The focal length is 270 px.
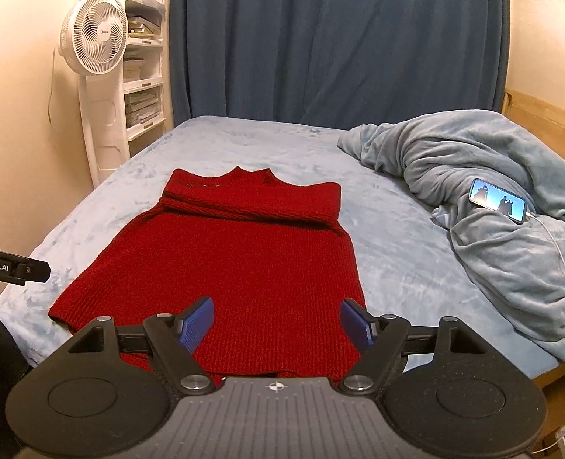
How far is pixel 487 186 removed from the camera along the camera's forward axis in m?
0.536

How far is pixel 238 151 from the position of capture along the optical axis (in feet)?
3.439

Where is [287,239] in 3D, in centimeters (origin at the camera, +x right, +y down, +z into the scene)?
(0.9, 1.9, 56.0)

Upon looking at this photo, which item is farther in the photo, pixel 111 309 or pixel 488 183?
pixel 488 183

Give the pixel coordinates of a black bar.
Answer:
(16, 270)

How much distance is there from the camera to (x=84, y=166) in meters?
1.100

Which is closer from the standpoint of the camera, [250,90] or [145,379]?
[145,379]

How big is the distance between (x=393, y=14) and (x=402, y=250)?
1.387 m

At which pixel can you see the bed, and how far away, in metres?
(398,256), 0.569 metres

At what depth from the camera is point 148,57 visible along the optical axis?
118.8 cm

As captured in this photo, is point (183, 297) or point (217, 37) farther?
point (217, 37)

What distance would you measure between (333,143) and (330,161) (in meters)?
0.264

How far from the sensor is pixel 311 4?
1.122m

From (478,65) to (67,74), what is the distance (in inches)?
87.45

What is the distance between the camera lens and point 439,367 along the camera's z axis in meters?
0.057

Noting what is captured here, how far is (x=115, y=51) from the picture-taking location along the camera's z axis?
76.0 centimetres

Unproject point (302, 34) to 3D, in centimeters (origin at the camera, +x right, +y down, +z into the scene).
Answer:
(11.1, -106.3, 123.3)

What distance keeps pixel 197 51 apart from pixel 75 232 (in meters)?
1.242

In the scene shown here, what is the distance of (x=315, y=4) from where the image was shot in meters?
1.124
